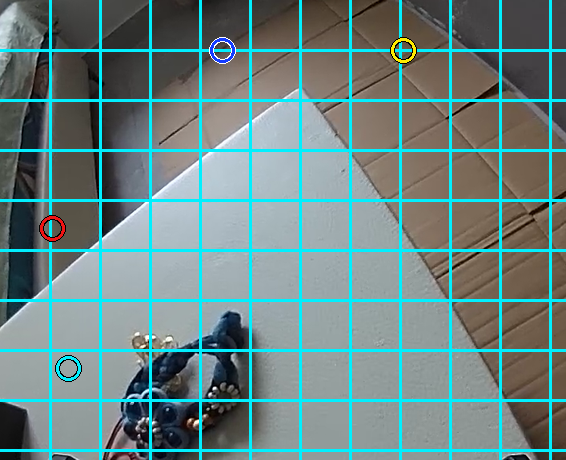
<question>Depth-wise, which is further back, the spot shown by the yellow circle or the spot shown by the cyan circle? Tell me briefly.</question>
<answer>The spot shown by the yellow circle is further.</answer>
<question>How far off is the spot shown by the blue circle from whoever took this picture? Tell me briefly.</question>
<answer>Maybe 129.5 cm.</answer>
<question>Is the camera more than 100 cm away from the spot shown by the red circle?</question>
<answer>No.</answer>
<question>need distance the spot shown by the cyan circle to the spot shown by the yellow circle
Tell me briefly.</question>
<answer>89.6 cm or so.</answer>
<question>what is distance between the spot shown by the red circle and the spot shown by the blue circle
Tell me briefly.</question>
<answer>They're about 74.3 cm apart.</answer>
